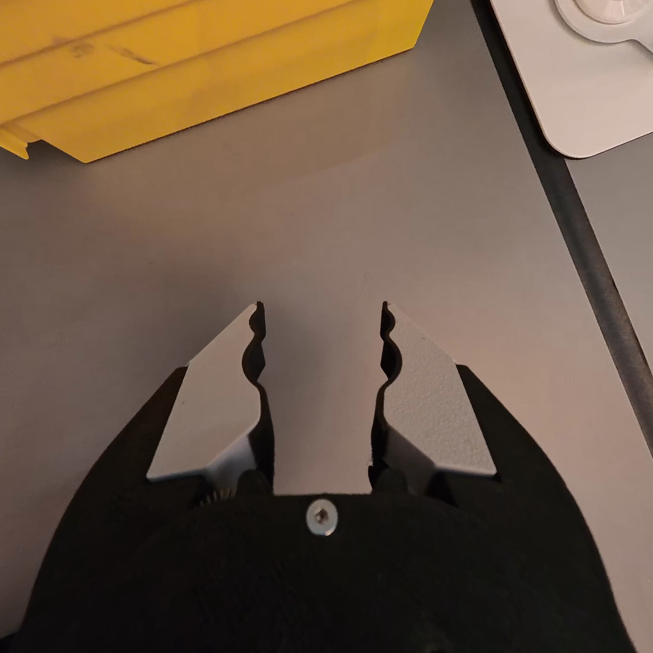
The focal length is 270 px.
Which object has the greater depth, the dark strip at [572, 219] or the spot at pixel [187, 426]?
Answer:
the dark strip at [572, 219]
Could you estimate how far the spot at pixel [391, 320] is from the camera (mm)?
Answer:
118 millimetres
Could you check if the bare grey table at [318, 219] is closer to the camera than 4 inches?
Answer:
no
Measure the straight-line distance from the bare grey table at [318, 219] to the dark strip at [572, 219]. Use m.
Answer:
0.197 metres
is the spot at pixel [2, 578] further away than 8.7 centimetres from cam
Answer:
yes
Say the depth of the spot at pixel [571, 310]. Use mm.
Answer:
212 millimetres
